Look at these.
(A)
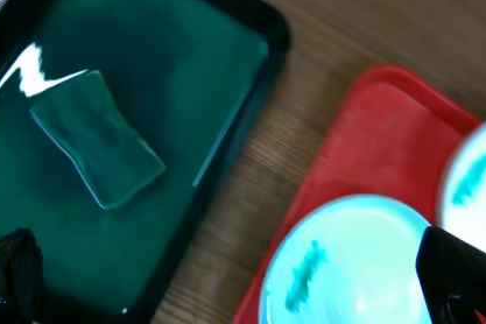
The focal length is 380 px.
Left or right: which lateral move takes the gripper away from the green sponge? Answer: Right.
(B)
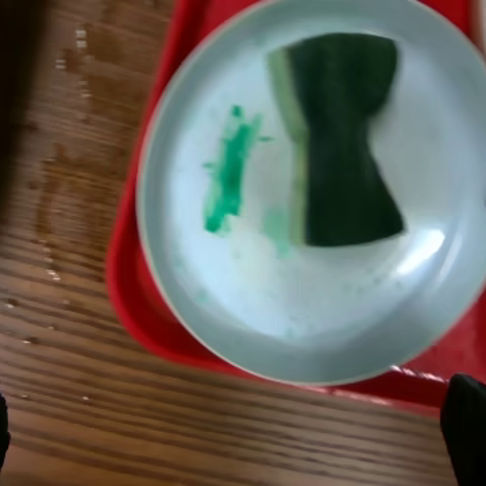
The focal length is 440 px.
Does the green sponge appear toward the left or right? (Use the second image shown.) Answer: Right.
